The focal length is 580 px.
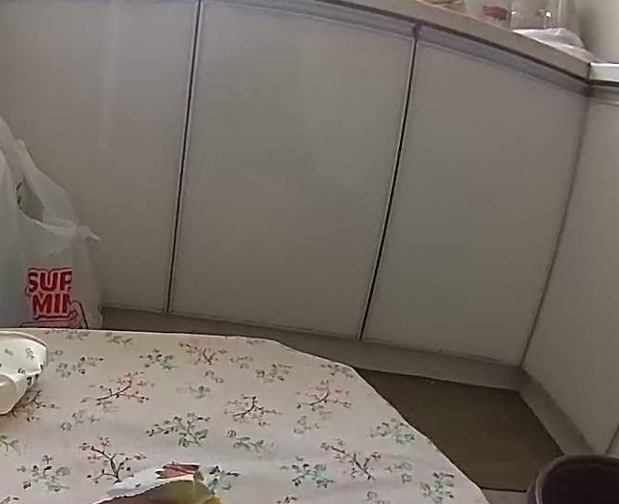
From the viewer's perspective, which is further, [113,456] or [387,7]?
[387,7]

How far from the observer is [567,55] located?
1085 mm

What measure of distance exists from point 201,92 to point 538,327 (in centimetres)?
85.3

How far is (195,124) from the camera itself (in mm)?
1043

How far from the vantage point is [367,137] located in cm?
109.5

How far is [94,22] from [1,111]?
245 millimetres

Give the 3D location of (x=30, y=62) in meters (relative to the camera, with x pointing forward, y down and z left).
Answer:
(0.961, -0.380, 0.490)

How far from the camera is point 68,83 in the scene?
98.4 cm

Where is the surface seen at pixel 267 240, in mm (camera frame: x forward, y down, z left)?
(1123, -22, 81)

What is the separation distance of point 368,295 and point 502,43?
23.29 inches

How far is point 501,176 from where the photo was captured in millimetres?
1149

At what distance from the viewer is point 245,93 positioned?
1.042m

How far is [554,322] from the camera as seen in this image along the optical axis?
3.857ft

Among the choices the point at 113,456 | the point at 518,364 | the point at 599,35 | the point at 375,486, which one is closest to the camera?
the point at 113,456

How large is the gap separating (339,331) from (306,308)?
0.088m

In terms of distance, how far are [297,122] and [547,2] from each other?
1.072 metres

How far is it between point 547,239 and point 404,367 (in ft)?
1.406

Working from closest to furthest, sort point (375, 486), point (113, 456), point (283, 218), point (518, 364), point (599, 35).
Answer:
point (113, 456), point (375, 486), point (283, 218), point (518, 364), point (599, 35)

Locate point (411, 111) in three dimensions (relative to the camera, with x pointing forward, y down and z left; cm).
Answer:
(109.3, -27.4, -20.4)

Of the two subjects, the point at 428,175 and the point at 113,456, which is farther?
the point at 428,175

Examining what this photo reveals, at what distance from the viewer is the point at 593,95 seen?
3.640ft

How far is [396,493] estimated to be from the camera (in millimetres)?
434

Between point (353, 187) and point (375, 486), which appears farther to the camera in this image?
point (353, 187)
